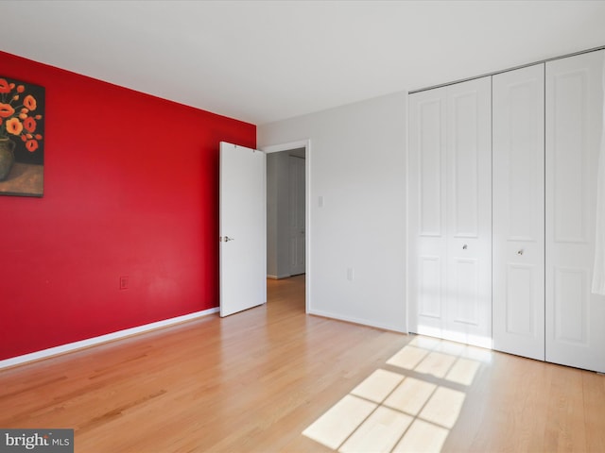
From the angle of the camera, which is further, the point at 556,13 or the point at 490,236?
the point at 490,236

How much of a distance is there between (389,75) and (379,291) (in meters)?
2.14

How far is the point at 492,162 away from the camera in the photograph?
3061 millimetres

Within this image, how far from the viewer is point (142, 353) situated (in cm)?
303

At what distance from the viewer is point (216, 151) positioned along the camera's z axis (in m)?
4.34

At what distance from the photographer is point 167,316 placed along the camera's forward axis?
3826 millimetres

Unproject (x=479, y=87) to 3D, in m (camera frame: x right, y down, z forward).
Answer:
(1.59, -1.25, 3.14)

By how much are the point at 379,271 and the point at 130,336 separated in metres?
2.61

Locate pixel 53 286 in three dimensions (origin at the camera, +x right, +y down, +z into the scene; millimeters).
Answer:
(-2117, 510, 2965)

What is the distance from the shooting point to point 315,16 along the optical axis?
2242 mm

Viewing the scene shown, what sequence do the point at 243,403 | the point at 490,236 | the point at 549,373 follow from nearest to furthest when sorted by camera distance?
the point at 243,403 → the point at 549,373 → the point at 490,236

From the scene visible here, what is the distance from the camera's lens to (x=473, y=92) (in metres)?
3.17

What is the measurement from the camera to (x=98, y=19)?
226 centimetres

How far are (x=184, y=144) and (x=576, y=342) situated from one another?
4122 millimetres

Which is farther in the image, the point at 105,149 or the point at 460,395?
the point at 105,149

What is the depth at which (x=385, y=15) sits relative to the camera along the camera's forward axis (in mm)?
2238

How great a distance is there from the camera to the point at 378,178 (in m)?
3.72

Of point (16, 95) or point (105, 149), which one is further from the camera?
point (105, 149)

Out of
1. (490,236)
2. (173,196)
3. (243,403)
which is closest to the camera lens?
(243,403)

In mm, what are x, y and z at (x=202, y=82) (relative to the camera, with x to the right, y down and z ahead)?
(-949, -1371, 3318)

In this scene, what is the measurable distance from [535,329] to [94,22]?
3.99 m

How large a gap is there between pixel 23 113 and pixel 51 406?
2202 mm

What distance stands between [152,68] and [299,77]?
1.28 meters
